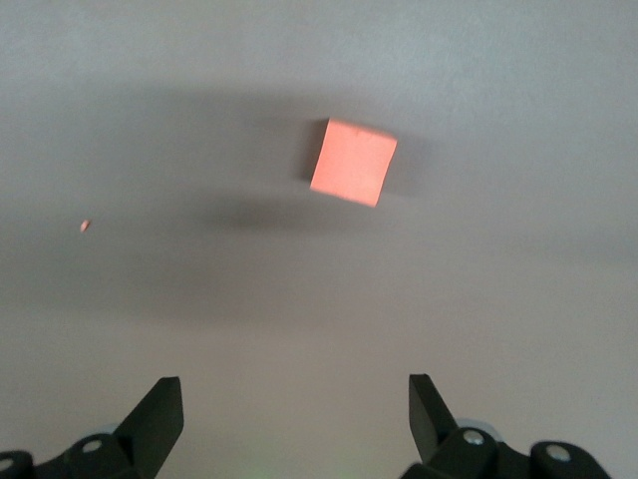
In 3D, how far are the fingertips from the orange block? 22.6 centimeters
